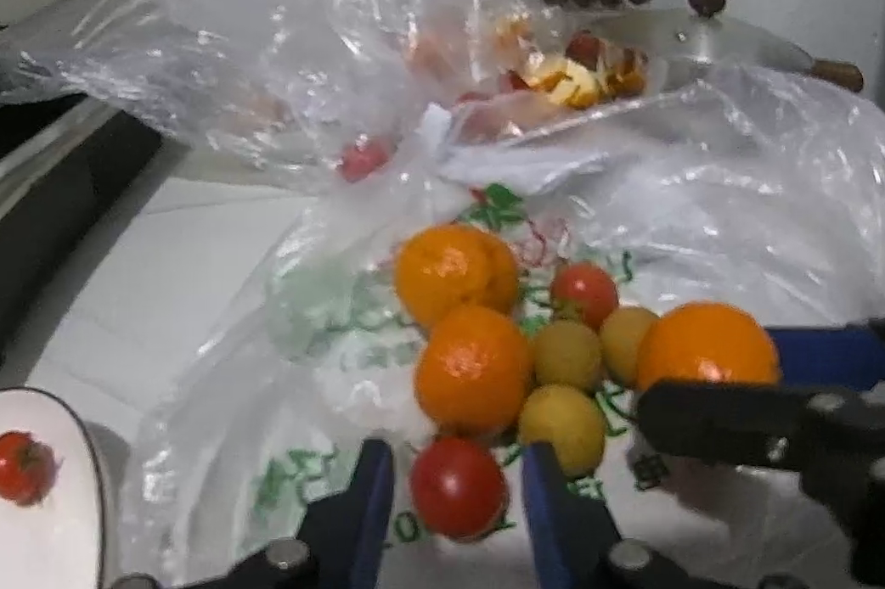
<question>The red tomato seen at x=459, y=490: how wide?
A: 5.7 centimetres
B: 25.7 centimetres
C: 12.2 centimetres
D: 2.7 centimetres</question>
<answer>D</answer>
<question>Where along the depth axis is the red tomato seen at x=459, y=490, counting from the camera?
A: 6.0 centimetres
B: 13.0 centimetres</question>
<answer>B</answer>
